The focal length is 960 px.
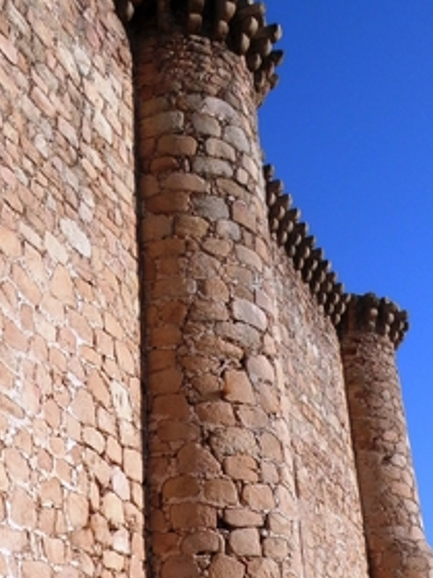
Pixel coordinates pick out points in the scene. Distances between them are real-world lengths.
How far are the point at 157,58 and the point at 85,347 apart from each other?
3938mm

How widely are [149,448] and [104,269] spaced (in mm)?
1605

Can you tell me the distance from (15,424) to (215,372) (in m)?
2.46

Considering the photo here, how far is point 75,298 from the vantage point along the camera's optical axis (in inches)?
303

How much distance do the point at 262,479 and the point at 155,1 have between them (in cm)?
537

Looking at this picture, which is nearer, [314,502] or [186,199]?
[186,199]

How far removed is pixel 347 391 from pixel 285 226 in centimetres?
356

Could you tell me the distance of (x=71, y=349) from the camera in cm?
739

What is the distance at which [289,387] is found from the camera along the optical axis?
44.1ft

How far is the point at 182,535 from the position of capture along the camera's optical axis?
25.1 ft

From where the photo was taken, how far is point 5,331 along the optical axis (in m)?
6.60

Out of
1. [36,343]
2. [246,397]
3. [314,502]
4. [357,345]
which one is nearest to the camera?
[36,343]

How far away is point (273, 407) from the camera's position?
8.60 metres

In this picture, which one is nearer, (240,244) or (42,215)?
(42,215)

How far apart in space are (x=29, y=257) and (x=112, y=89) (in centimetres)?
294

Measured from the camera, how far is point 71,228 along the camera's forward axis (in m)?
7.95

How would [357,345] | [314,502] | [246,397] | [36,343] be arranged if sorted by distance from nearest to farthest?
1. [36,343]
2. [246,397]
3. [314,502]
4. [357,345]

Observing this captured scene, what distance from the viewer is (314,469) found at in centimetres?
1356

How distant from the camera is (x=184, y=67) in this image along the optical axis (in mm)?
10218

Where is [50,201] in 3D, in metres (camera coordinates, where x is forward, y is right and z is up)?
(7.74, -1.34, 0.71)

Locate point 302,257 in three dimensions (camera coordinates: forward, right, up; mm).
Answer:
(15803, 1369, 497)

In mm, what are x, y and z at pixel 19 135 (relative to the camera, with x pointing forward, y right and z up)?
(7550, -1546, 1202)

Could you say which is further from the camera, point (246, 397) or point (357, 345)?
point (357, 345)
